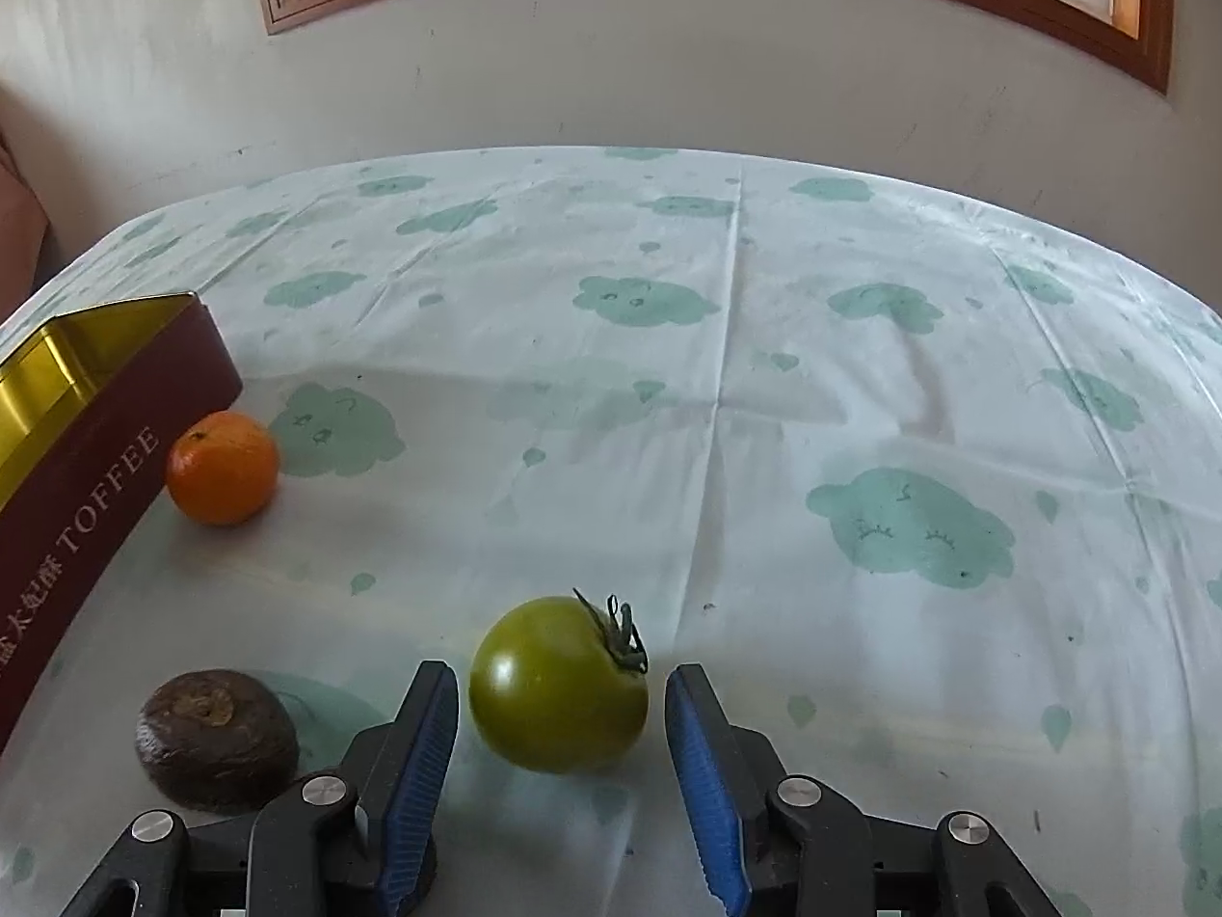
The physical width of the tomato at pixel (557, 677) comes out to 0.034 metres.
The distance between the camera and the brown kiwi-like fruit at pixel (215, 738) comes out to 0.108 metres.
